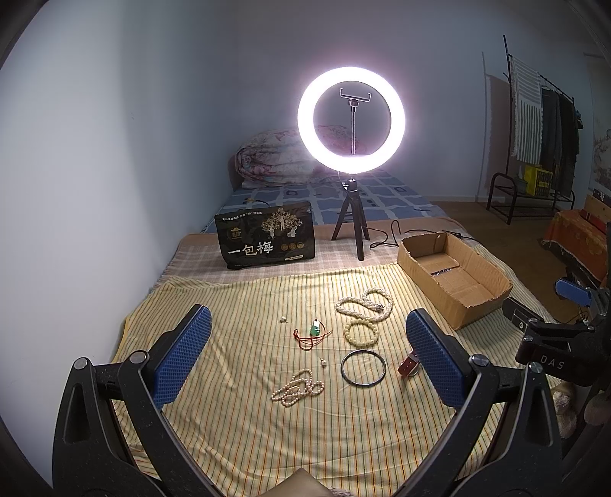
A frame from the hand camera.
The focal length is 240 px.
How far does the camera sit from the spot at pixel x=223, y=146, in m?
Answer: 1.170
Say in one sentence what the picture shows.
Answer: A gripper with blue pads is held over a striped cloth scattered with beaded jewelry, with a lit ring light and an open cardboard box nearby.
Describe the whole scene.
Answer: A bed in a room with pale walls is covered with a yellow striped cloth, on which beaded necklaces, a dark ring-shaped band and other small items are spread out. Behind them are a black package with Chinese writing, an open cardboard box and a lit ring light on a tripod. A clothes rack stands in the background on the right, and black gripper jaws with blue pads reach in from the bottom.
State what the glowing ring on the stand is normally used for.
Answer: Lighting for photos or videos
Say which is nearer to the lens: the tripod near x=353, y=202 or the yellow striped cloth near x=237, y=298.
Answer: yellow striped cloth
